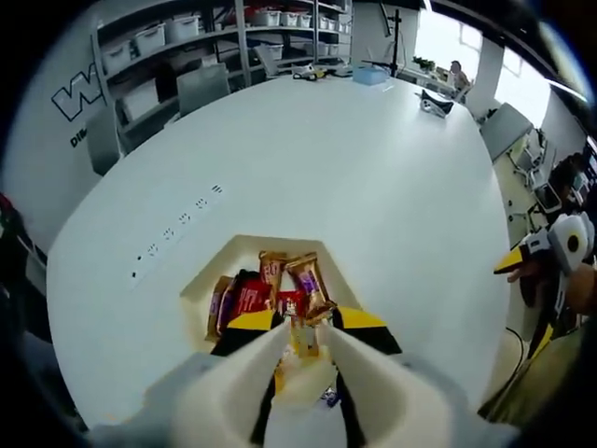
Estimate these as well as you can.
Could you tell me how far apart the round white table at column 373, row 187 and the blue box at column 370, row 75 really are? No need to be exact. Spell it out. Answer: thirty-six inches
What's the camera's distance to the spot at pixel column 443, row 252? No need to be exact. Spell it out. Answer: ten inches
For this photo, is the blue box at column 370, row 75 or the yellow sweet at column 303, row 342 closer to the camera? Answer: the yellow sweet
